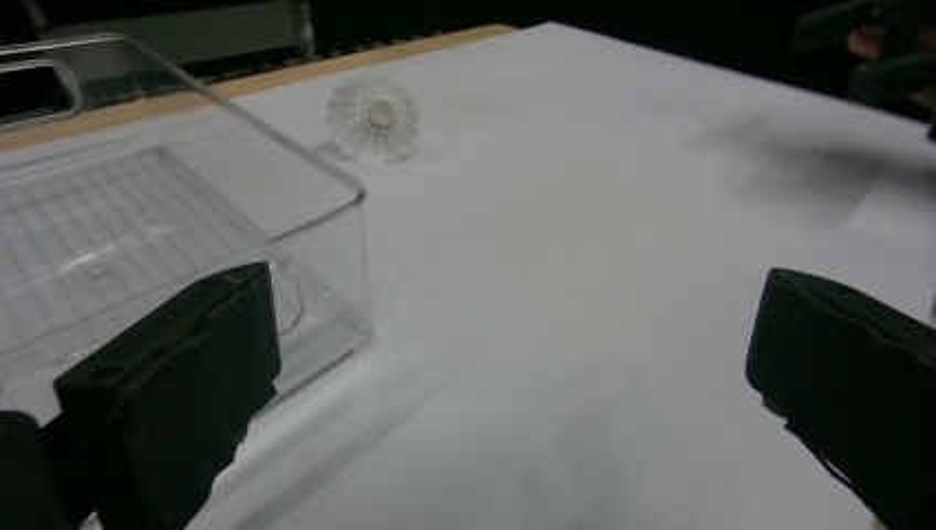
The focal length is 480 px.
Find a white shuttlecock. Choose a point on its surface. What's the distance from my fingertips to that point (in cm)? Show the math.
Where the fingertips would meet: pixel (509, 297), depth ≈ 11.4 cm
White shuttlecock: pixel (371, 104), depth ≈ 33.7 cm
Forward = object depth - fingertip depth = 33.7 - 11.4 = 22.3 cm
Right of the fingertips ≈ -7.7 cm
Down from the fingertips ≈ -12.0 cm
Distance = sqrt(forward^2 + right^2 + down^2) = sqrt(22.3^2 + (-7.7)^2 + (-12.0)^2) = 26.5 cm
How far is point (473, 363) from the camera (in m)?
0.216
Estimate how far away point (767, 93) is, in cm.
51.7
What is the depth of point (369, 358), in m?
0.214
